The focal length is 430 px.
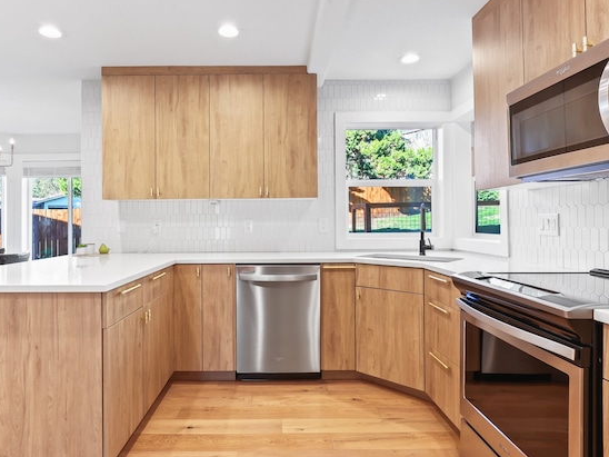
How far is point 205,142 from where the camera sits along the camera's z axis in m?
3.39

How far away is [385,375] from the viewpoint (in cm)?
295

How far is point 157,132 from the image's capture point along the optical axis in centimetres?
337

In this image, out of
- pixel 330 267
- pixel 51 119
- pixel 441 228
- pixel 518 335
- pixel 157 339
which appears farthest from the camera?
pixel 51 119

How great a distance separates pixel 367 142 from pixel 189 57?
5.46 ft

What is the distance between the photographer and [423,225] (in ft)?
10.8

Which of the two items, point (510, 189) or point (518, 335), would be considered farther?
point (510, 189)

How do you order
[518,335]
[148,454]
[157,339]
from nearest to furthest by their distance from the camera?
1. [518,335]
2. [148,454]
3. [157,339]

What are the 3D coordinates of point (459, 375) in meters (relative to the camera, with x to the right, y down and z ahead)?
(0.78, 0.74, 2.20)

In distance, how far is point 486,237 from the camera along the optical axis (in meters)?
3.42

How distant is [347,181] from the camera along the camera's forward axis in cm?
383

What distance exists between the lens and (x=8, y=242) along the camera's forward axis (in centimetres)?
588

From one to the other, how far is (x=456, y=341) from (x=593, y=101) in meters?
1.29

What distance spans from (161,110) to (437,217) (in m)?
2.50

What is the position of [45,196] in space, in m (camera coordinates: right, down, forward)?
(-3.72, -0.46, 6.02)

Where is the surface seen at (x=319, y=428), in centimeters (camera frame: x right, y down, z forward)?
(8, 112, 241)

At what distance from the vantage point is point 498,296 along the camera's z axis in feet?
5.51

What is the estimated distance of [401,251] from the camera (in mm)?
3698

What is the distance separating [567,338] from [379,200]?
2634mm

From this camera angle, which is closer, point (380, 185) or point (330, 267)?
point (330, 267)

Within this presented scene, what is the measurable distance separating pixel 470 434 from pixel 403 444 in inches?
16.2

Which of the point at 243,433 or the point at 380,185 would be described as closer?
the point at 243,433

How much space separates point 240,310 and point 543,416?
6.74 ft
